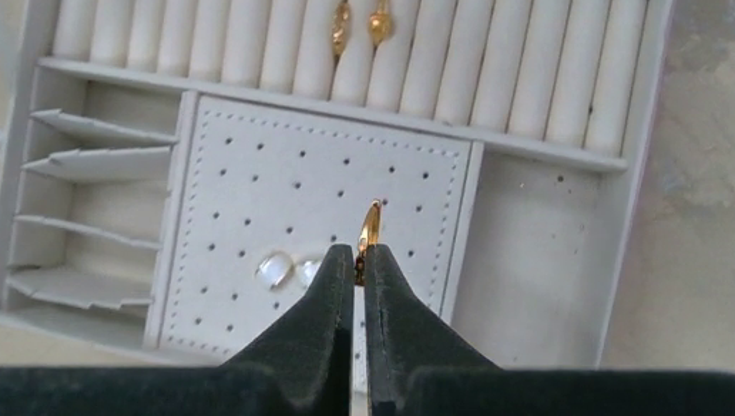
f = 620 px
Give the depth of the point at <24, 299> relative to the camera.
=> 9.5 in
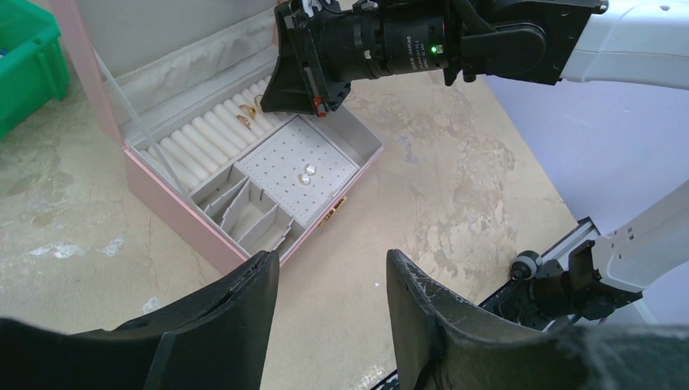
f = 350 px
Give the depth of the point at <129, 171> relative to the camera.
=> 12.8 in
